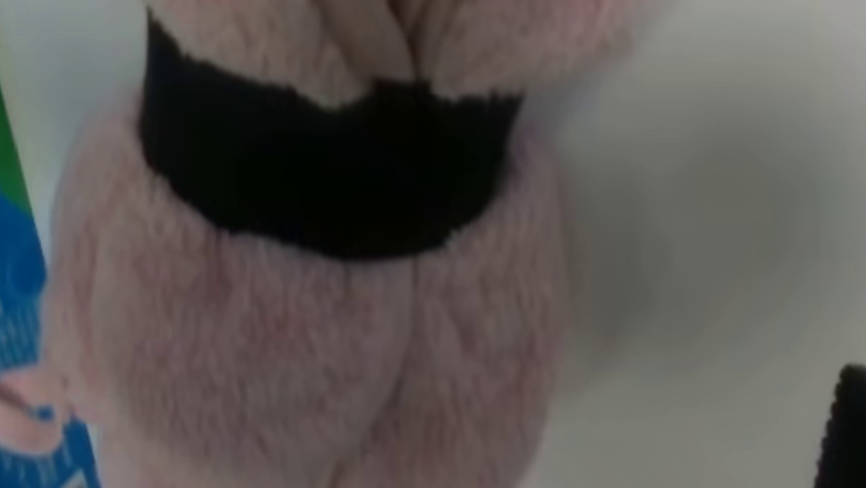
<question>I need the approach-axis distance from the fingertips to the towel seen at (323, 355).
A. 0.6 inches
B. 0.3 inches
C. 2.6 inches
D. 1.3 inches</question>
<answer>D</answer>
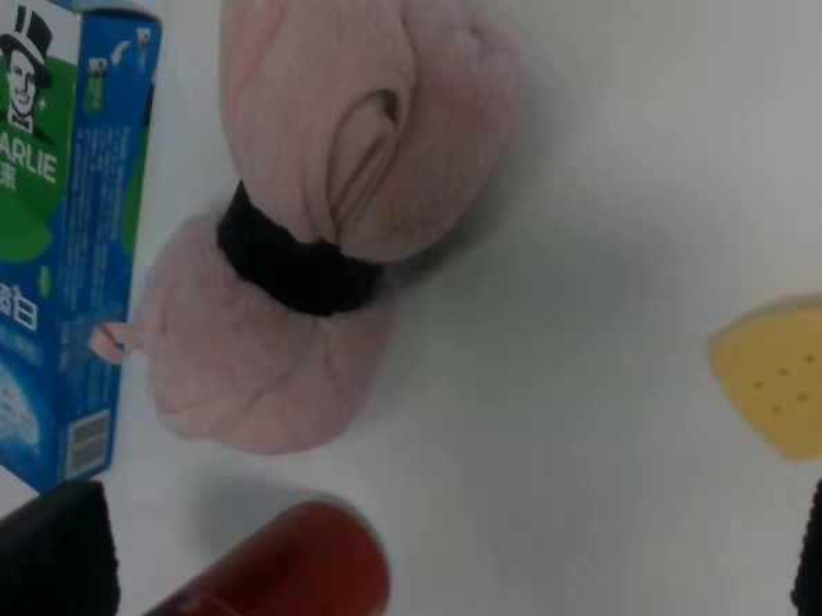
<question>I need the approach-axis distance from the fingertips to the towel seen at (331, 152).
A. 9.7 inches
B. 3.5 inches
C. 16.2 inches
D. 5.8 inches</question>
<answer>D</answer>
